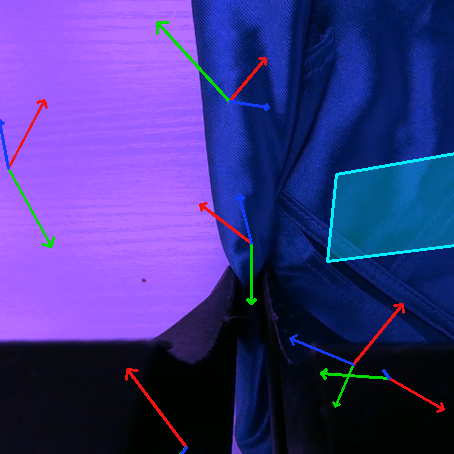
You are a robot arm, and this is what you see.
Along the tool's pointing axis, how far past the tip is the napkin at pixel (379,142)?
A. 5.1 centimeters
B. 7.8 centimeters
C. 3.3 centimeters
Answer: C
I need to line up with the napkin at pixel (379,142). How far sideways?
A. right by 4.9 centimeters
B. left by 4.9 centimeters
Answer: A
